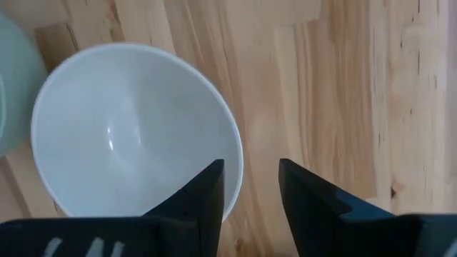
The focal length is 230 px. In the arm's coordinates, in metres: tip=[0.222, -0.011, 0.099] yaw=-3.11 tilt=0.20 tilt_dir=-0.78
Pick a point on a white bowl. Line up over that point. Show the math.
White bowl: pixel (133, 126)
Where the gripper would land: (261, 122)
Offset right in the image ≈ -0.118 m
Offset up in the image ≈ -0.002 m
Image right, in the arm's axes = (cos(yaw), sin(yaw)) = (cos(-3.11), sin(-3.11)) = (-1.000, -0.032)
Image up, in the arm's axes = (-sin(yaw), cos(yaw)) = (0.032, -1.000)
Move = offset right * image right + offset up * image up = -0.118 * (-1.000, -0.032) + (-0.002) * (0.032, -1.000) = (0.118, 0.006) m
Target = tip + move = (0.222, -0.011) + (0.118, 0.006) = (0.340, -0.005) m
Distance to move = sqrt(0.118^2 + 0.006^2) = 0.118 m
Already lined up (within 0.02 m)? 0.118 >= 0.02, so no
